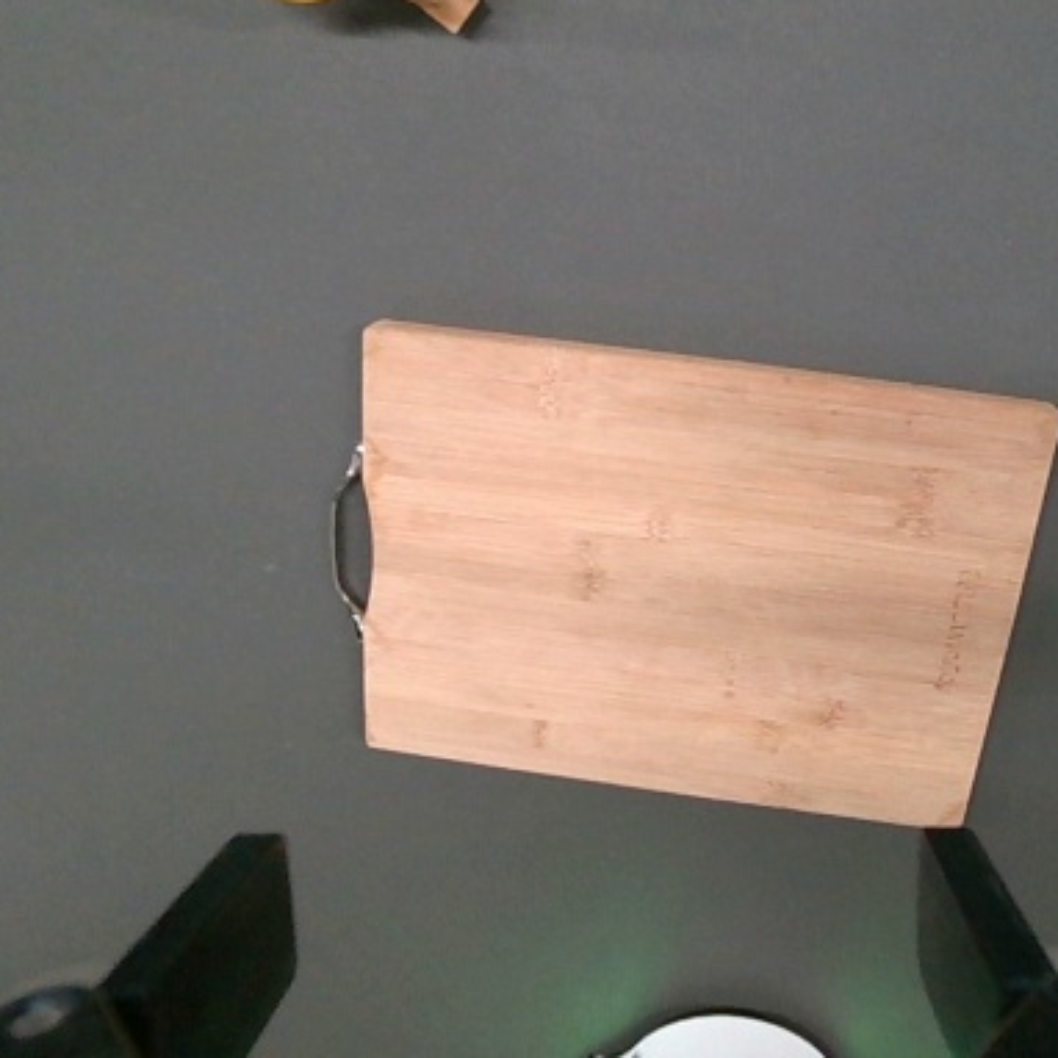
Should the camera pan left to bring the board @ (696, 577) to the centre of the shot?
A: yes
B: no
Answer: B: no
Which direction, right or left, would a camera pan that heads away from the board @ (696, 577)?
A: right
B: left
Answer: B: left
